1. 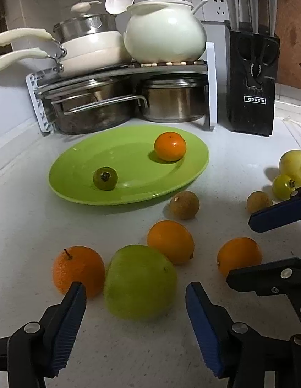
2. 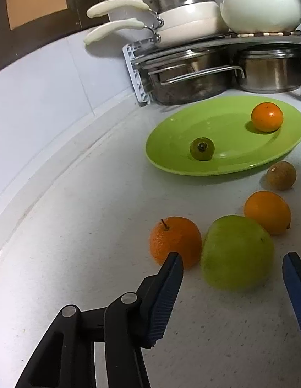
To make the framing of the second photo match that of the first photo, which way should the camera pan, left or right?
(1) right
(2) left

1

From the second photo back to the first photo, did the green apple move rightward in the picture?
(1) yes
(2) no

2

